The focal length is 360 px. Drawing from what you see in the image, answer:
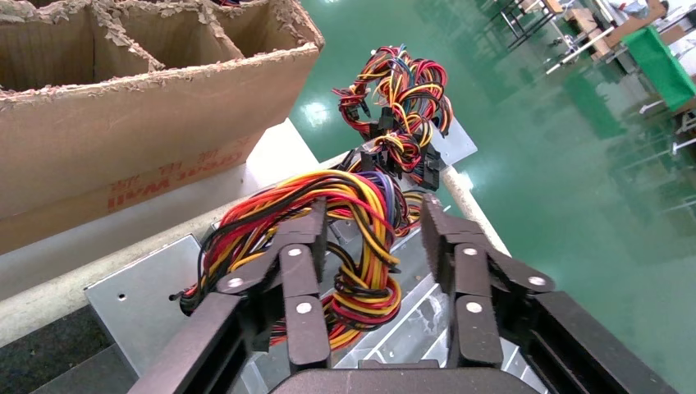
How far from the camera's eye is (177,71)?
282 millimetres

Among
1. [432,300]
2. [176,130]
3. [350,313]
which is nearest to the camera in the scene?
[350,313]

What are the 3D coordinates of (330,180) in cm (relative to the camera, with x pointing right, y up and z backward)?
(-1.0, 1.0, -17.1)

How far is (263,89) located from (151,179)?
0.549 feet

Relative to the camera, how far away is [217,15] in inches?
14.83

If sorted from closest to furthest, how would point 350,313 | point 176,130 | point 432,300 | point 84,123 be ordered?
point 350,313, point 84,123, point 176,130, point 432,300

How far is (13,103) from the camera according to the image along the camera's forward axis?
0.213 meters

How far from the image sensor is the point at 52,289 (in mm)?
233

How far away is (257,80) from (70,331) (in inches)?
10.56

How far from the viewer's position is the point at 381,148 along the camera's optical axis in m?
0.292

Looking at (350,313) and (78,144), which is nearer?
(350,313)

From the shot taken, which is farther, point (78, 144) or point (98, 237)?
point (98, 237)

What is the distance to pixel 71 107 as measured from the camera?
0.786 ft

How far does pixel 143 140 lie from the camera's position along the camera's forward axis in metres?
0.324

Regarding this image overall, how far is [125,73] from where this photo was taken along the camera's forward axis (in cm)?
31.5

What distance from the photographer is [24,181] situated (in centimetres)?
27.3

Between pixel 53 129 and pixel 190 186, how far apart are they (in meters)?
0.255

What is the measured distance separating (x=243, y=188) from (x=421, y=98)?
0.319 m

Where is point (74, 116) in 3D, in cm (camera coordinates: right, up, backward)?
(-19.4, 5.9, -24.8)

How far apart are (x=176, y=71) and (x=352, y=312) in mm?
237

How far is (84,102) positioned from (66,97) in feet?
0.039

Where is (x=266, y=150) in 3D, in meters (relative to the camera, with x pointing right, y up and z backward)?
(-0.138, 0.082, -0.584)
